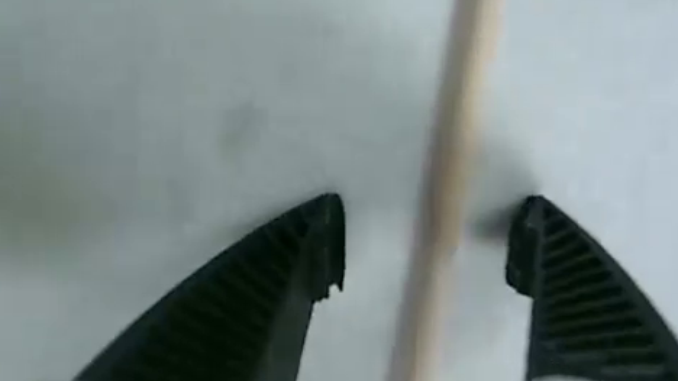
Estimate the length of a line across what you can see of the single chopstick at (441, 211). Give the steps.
Actual span: about 1.0 cm
Edge pixels: (420, 208), (465, 216)
Apparent span = sqrt((465 - 420)^2 + (216 - 208)^2) = 46 px
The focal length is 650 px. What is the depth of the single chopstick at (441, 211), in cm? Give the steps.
Depth = focal length * actual span / apparent span = 650 * 1.0 / 46 = 14.1 cm
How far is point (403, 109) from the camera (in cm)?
13.8
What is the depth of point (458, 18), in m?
0.13
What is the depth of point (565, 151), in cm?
14.3
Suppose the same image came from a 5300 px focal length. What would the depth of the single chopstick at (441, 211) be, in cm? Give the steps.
Depth = focal length * actual span / apparent span = 5300 * 1.0 / 46 = 115.2 cm
